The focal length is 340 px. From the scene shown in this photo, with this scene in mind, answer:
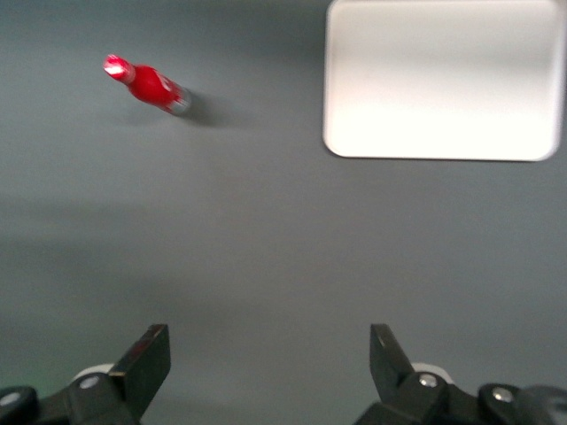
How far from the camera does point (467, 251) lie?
59.1 cm

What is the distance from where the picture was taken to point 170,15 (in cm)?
58.8

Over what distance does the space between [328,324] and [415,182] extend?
0.972ft

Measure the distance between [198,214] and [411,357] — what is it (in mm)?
466

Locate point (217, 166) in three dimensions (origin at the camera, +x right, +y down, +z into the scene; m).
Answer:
(-0.125, -0.084, 0.608)

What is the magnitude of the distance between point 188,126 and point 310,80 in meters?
0.23

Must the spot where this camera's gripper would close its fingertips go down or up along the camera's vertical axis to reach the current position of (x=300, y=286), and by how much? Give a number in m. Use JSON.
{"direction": "down", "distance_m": 0.080}

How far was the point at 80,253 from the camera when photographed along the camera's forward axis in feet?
2.11

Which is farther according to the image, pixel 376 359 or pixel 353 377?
pixel 353 377

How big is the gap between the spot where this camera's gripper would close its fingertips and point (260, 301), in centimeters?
48.6

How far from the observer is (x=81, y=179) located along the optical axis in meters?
0.63

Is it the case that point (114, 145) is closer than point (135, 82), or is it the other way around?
point (135, 82)

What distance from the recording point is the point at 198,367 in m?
0.65

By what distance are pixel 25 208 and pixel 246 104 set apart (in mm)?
467

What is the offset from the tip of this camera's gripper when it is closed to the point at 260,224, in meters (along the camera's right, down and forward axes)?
(-0.038, -0.033, 0.458)

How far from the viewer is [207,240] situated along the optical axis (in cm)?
62.3

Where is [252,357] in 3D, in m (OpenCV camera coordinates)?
(-0.065, 0.271, 0.639)

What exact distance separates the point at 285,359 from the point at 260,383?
2.81 inches

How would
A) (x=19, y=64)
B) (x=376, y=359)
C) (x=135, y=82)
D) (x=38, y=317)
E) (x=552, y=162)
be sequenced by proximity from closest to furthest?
(x=376, y=359)
(x=135, y=82)
(x=552, y=162)
(x=19, y=64)
(x=38, y=317)

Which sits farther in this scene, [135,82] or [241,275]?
[241,275]

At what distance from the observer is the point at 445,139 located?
57.4 centimetres

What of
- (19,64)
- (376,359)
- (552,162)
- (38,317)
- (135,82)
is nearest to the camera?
(376,359)

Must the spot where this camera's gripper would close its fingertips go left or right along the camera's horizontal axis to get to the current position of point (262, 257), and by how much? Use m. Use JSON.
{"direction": "left", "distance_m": 0.035}

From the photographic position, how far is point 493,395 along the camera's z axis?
0.283 ft

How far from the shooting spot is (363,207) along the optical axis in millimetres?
597

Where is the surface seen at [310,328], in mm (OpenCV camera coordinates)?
(42, 213, 625)

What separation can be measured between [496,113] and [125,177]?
0.66m
